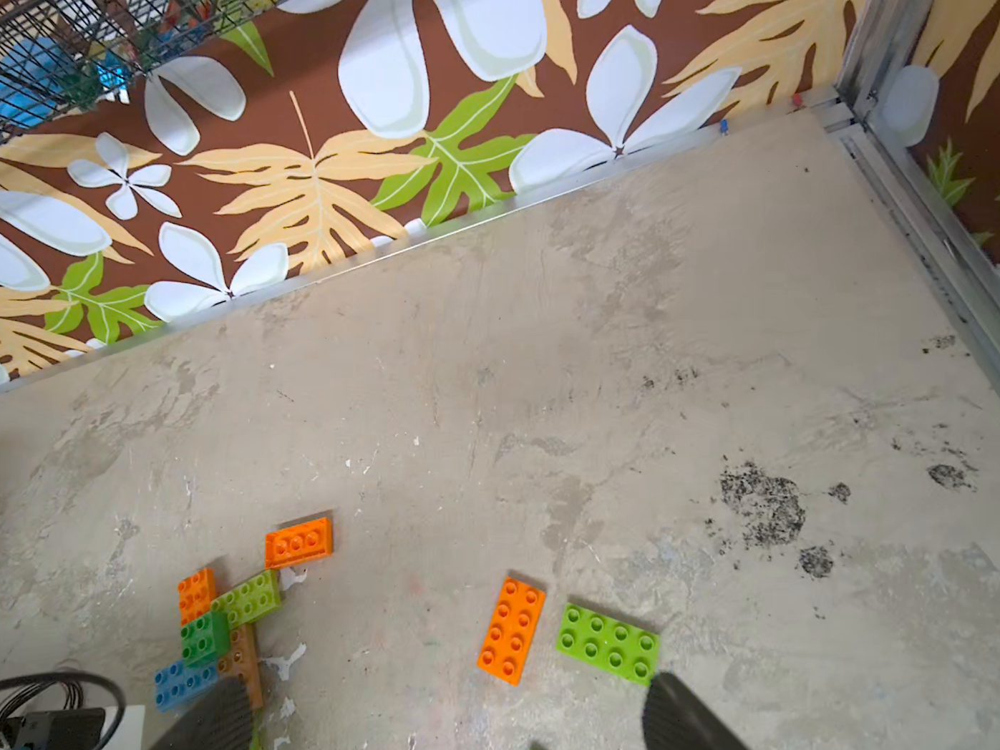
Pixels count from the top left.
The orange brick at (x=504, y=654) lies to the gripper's right.
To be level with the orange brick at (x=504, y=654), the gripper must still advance 18.1 centimeters.
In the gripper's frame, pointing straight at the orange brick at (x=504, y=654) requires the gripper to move down.
